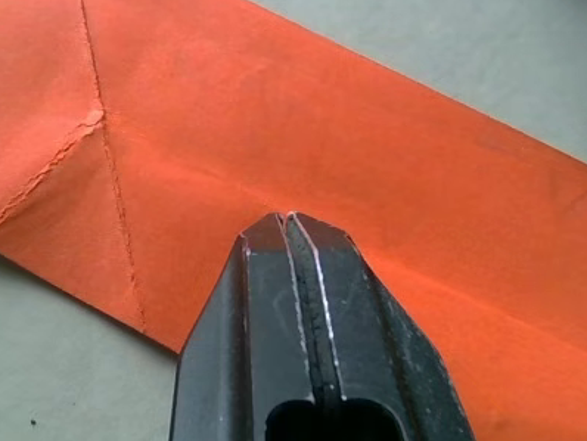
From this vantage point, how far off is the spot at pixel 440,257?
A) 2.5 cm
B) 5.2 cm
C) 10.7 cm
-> C
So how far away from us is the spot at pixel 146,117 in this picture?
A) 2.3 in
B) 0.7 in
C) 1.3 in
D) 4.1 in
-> D
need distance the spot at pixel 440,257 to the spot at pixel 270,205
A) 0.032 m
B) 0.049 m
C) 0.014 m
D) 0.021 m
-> A
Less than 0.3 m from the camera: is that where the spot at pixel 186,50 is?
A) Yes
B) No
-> A
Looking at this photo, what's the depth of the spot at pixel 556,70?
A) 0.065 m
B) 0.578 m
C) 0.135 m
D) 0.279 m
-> C
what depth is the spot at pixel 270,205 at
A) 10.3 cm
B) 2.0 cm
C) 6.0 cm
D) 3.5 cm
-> A
